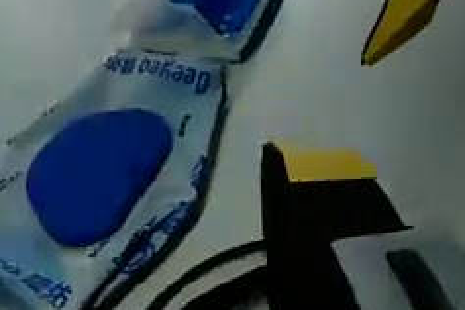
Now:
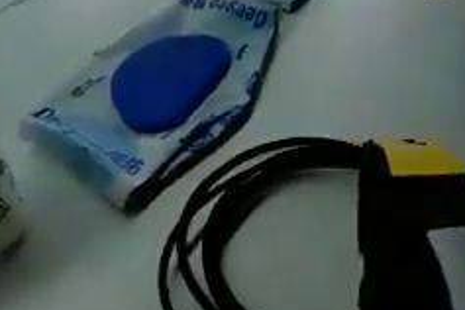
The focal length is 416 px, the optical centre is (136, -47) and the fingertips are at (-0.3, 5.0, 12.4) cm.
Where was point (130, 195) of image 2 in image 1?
out of view
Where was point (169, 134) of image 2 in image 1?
[101, 248]
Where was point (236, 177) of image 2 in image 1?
[186, 308]
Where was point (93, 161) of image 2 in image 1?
[9, 292]
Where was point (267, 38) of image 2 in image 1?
[214, 104]
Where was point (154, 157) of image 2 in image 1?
[83, 283]
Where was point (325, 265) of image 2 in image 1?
out of view
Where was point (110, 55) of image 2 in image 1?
[25, 143]
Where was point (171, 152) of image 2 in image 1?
[104, 275]
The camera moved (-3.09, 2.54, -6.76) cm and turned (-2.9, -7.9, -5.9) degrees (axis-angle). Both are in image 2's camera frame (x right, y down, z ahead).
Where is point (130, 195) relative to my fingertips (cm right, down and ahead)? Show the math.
Match in image 1: out of view, so can't triangulate
Depth by eye ~ 20.9 cm
Right of the camera ~ -0.3 cm
Down from the camera ~ 13.8 cm
From the fingertips = (right, down, depth) - fingertips = (-0.3, 13.8, 20.9) - (-0.3, 5.0, 12.4) = (0.0, 8.8, 8.5) cm
Between the fingers? no
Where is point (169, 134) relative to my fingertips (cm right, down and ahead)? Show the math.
Match in image 1: (101, 248)
Lens distortion: too large to triangulate
Depth by eye ~ 25.6 cm
Right of the camera ~ 2.2 cm
Down from the camera ~ 12.0 cm
From the fingertips = (right, down, depth) - fingertips = (2.2, 12.0, 25.6) - (-0.3, 5.0, 12.4) = (2.5, 7.0, 13.2) cm
Between the fingers? no
